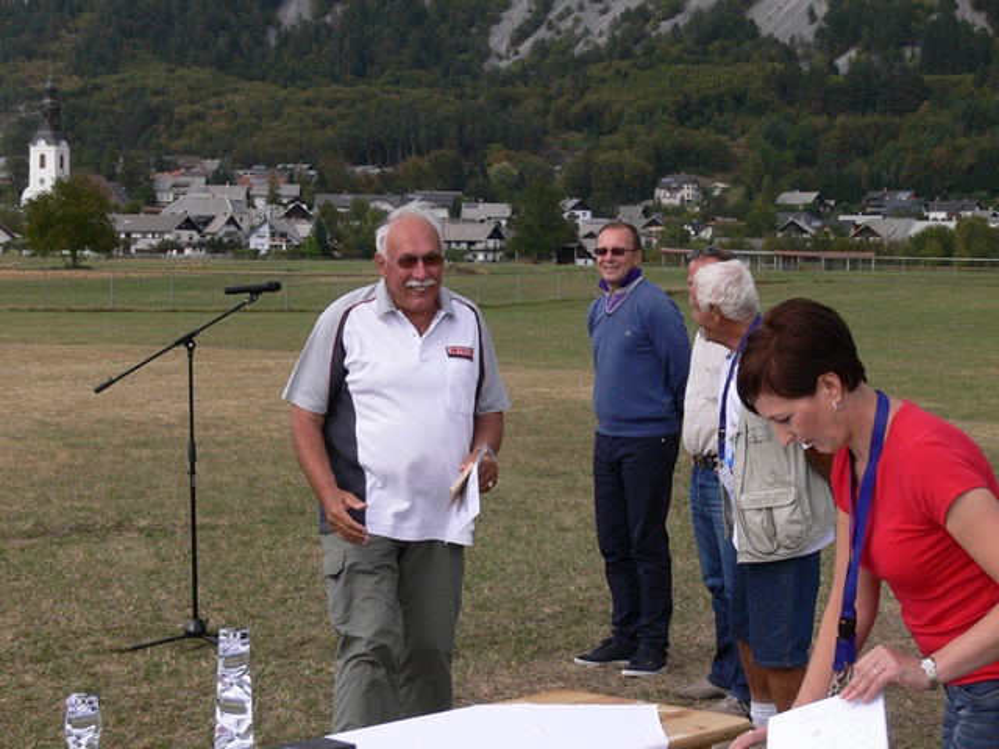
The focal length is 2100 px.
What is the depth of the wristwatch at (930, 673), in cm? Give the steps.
Opposite edges: (925, 657), (937, 687)
True size ≈ 5.2 cm
Size in pixels = √((937 − 925)² + (687 − 657)²) = 32 px
Depth = focal length × true size ÷ size in pixels = 2100 × 5.2 ÷ 32 = 341.2 cm
